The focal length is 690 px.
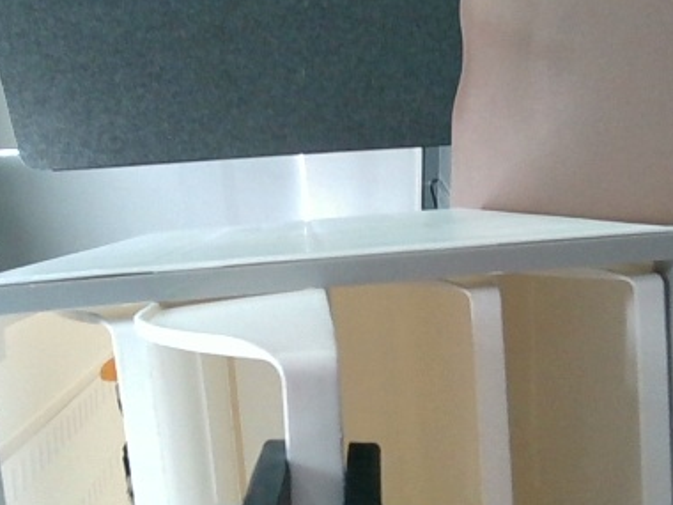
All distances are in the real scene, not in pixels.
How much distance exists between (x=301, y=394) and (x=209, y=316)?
0.078m

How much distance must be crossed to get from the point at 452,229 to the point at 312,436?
0.198 metres

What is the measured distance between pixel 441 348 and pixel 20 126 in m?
2.732

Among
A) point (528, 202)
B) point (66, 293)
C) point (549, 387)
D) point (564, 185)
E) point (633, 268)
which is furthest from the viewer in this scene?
point (528, 202)

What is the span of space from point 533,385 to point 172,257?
173 mm

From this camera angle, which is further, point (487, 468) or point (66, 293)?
point (487, 468)

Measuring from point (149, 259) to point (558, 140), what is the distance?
25.7cm

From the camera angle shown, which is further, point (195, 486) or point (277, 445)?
point (195, 486)

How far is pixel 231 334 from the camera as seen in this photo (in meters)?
0.184

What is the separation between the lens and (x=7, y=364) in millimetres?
287

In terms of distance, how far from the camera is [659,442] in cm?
27.0

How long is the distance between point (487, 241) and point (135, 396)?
14.2 centimetres

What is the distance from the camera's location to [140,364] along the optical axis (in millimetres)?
254

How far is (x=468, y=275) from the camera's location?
0.826ft

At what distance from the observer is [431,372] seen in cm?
28.0

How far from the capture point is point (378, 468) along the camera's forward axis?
149mm

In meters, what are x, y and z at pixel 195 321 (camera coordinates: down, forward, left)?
(0.021, 0.214, 0.043)

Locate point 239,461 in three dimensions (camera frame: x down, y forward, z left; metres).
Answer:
(0.080, 0.266, 0.037)

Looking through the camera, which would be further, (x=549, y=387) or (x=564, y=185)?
(x=564, y=185)

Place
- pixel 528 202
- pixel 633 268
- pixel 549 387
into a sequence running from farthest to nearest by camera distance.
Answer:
1. pixel 528 202
2. pixel 549 387
3. pixel 633 268

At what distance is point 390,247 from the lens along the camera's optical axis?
0.255 meters

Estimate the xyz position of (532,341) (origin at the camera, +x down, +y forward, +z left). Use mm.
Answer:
(40, 307, -88)

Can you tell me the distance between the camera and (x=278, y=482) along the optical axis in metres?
0.142
